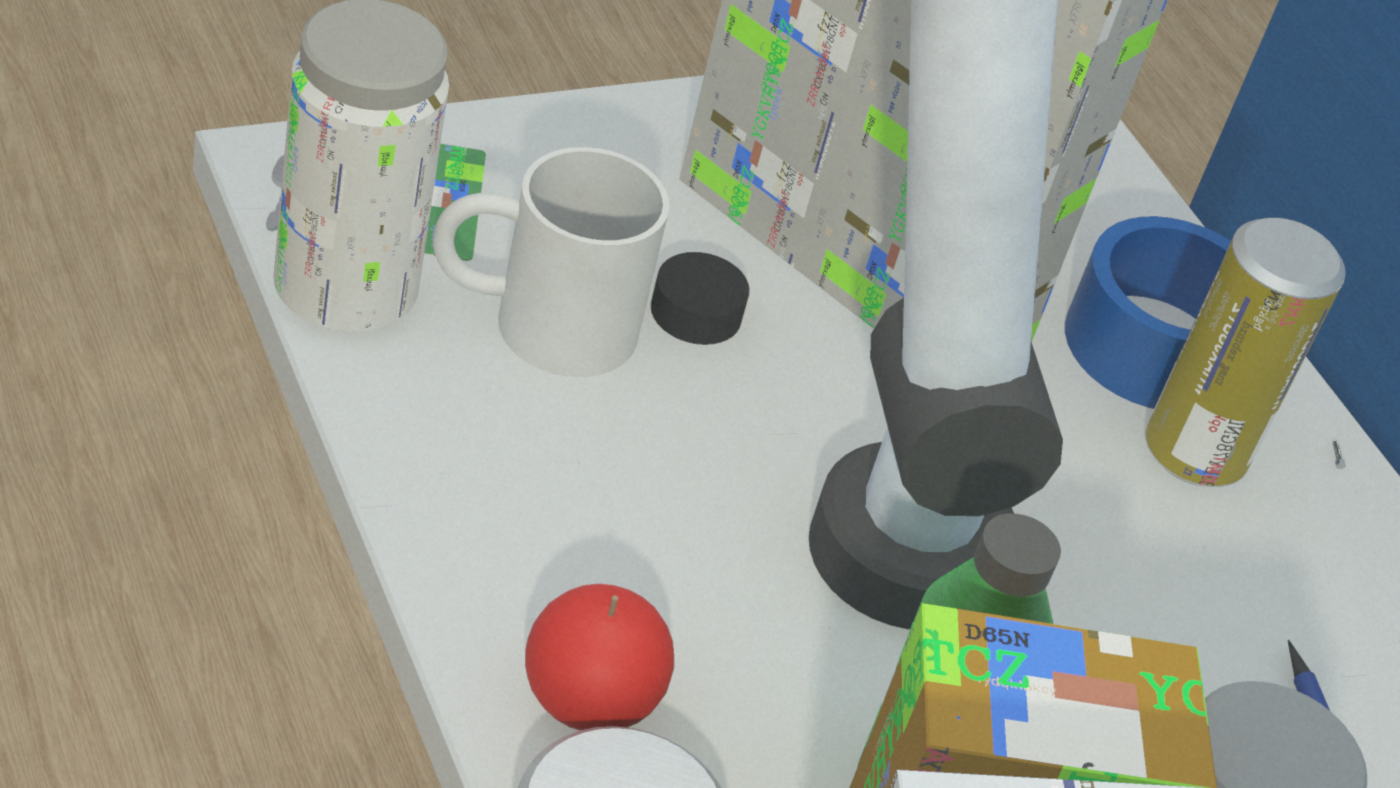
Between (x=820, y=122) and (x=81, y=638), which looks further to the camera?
(x=81, y=638)

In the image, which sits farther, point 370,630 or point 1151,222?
point 370,630

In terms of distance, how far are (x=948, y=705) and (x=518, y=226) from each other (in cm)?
37.1

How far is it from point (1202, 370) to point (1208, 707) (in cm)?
26.3

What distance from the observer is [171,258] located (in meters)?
2.025

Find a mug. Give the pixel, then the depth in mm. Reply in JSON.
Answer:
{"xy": [561, 273], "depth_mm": 1094}

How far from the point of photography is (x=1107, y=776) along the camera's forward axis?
824mm

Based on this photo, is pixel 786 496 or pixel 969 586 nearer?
pixel 969 586

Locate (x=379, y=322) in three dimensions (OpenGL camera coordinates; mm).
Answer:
(-150, 33, -1124)

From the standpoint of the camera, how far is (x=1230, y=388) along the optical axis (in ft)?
3.665

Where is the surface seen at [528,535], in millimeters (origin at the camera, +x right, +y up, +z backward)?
(-76, -62, -1061)

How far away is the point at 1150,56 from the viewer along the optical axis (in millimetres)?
2519

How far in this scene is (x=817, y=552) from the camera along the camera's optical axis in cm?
107.1

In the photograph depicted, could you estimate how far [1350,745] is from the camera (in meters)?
0.897

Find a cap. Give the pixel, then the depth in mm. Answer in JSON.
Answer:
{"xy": [699, 298], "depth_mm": 1164}

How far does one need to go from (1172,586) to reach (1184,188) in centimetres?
131.1

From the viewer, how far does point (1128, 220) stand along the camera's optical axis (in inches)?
48.24

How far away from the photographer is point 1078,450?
116.8 cm

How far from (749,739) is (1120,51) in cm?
34.0
